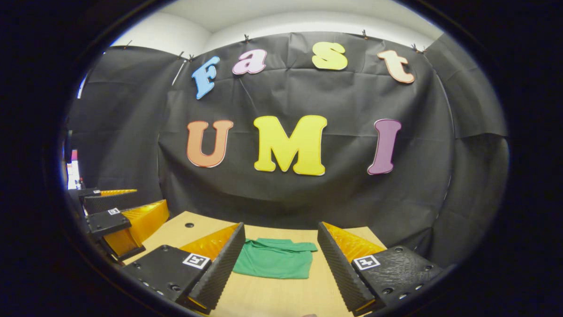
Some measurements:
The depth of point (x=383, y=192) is 639 millimeters.
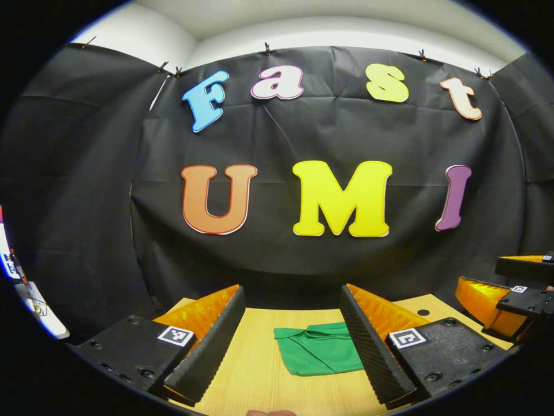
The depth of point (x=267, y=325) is 518 millimeters.
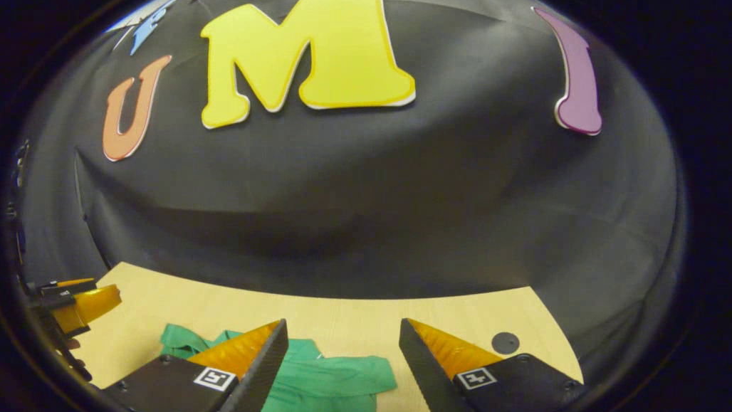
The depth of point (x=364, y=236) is 355 millimeters.
